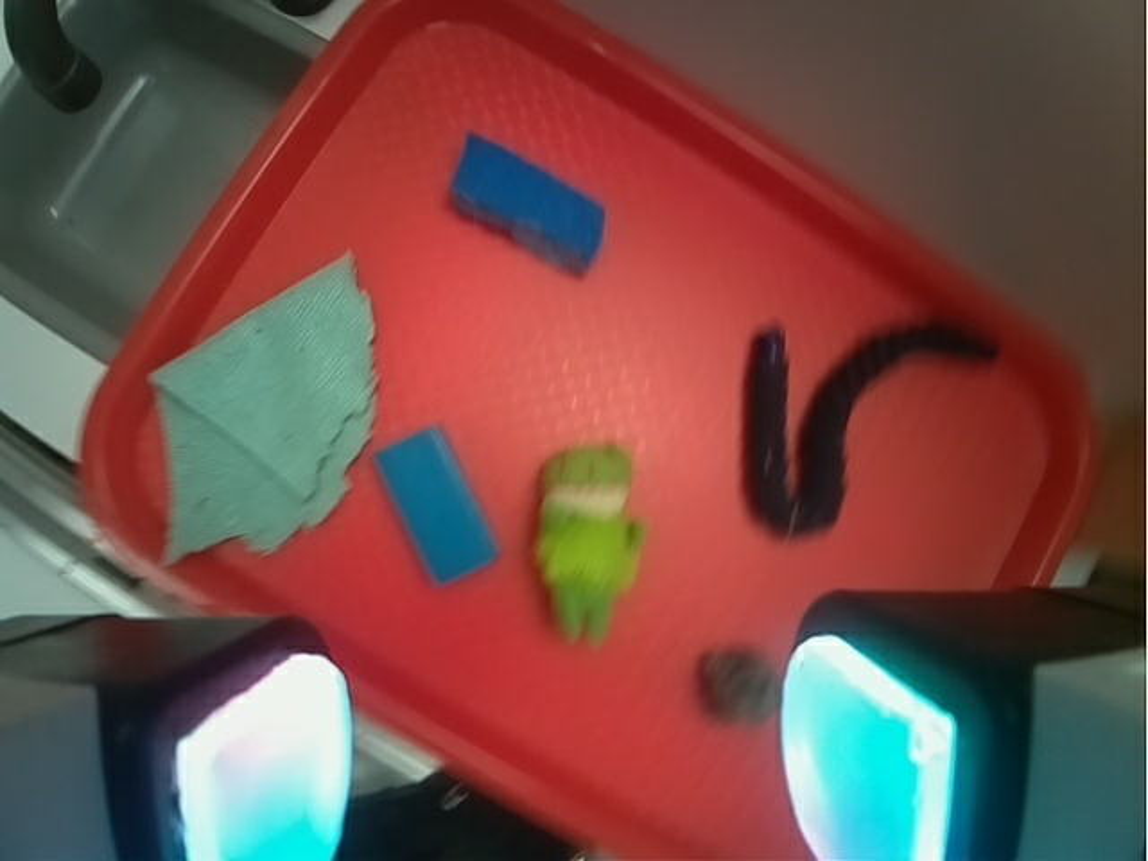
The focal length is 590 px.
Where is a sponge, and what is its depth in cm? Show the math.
Location: (526, 201)
Opposite edges: (458, 167), (601, 246)
Size in the image = sqrt((601 - 458)^2 + (246 - 167)^2) = 163 px
Actual size: about 7.8 cm
Distance from the camera = focal length * actual size / size in the image = 590 * 7.8 / 163 = 28.2 cm
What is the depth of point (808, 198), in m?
0.291
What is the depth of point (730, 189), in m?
0.301
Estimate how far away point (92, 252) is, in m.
0.295
